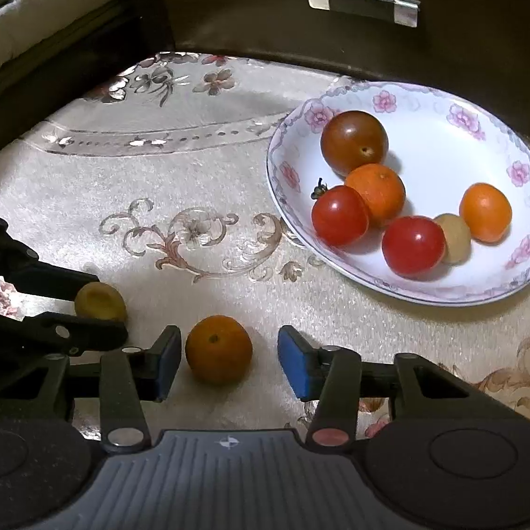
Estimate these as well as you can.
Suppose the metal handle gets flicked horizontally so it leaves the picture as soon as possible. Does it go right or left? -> right
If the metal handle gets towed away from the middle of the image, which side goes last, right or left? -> left
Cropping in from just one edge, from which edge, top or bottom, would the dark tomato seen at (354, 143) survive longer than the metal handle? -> top
